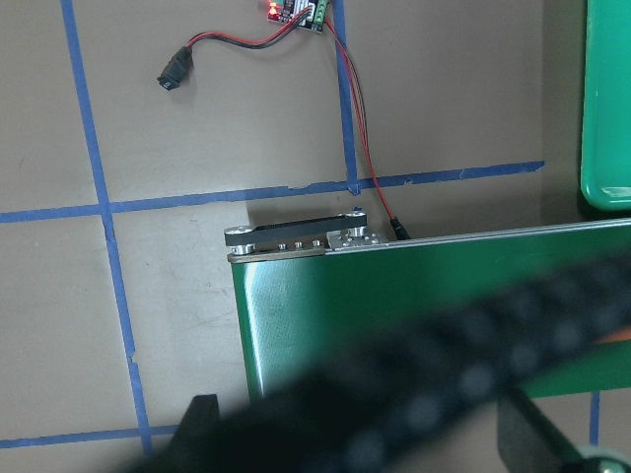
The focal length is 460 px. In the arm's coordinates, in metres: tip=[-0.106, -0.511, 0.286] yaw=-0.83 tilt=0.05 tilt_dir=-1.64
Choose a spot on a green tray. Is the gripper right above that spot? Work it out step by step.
Green tray: at (605, 171)
Going straight down, the gripper lands at: (326, 269)
Offset right in the picture: about 0.271 m
Offset up in the picture: about 0.074 m
Picture right, in the arm's axes = (cos(yaw), sin(yaw)) = (cos(-0.83), sin(-0.83)) = (0.675, -0.738)
Picture up, in the arm's axes = (-sin(yaw), cos(yaw)) = (0.738, 0.675)
Move = offset right * picture right + offset up * picture up = 0.271 * (0.675, -0.738) + 0.074 * (0.738, 0.675) = (0.238, -0.150) m
New position = tip + move = (-0.106, -0.511) + (0.238, -0.150) = (0.132, -0.661) m
Length of the move = sqrt(0.238^2 + (-0.150)^2) = 0.281 m
Lined up (within 0.02 m)? 0.281 >= 0.02, so no
